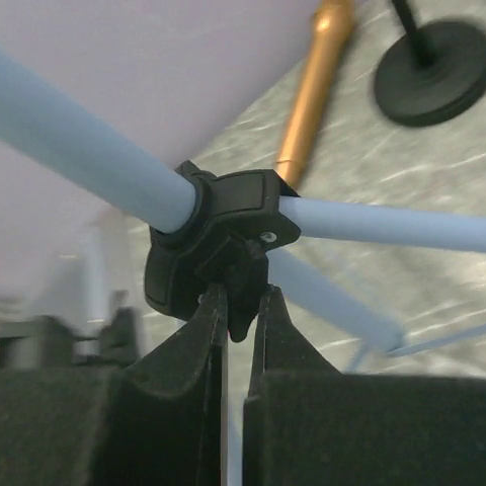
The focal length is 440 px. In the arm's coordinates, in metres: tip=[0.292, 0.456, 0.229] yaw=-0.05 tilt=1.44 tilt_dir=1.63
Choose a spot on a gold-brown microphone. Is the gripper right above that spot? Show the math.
Gold-brown microphone: at (333, 46)
Where the gripper would land: (451, 397)
Offset right in the image ≈ -0.038 m
Offset up in the image ≈ 0.365 m
Image right, in the arm's axes = (cos(yaw), sin(yaw)) = (cos(-0.05), sin(-0.05)) = (0.999, -0.050)
Image up, in the arm's axes = (-sin(yaw), cos(yaw)) = (0.050, 0.999)
Move = offset right * image right + offset up * image up = -0.038 * (0.999, -0.050) + 0.365 * (0.050, 0.999) = (-0.020, 0.367) m
Goal = tip + move = (0.292, 0.456) + (-0.020, 0.367) = (0.272, 0.823) m
Distance to move = sqrt((-0.020)^2 + 0.367^2) = 0.368 m
Lined up (within 0.02 m)? 0.368 >= 0.02, so no
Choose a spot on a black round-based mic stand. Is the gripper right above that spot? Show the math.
Black round-based mic stand: at (434, 75)
Where the gripper would land: (451, 397)
Offset right in the image ≈ 0.049 m (measured parallel to the ground, though from here the point appears left of the landing spot)
Offset up in the image ≈ 0.266 m
Image right, in the arm's axes = (cos(yaw), sin(yaw)) = (cos(-0.05), sin(-0.05)) = (0.999, -0.050)
Image up, in the arm's axes = (-sin(yaw), cos(yaw)) = (0.050, 0.999)
Move = offset right * image right + offset up * image up = 0.049 * (0.999, -0.050) + 0.266 * (0.050, 0.999) = (0.062, 0.263) m
Goal = tip + move = (0.292, 0.456) + (0.062, 0.263) = (0.354, 0.719) m
Distance to move = sqrt(0.062^2 + 0.263^2) = 0.270 m
Lined up (within 0.02 m)? 0.270 >= 0.02, so no
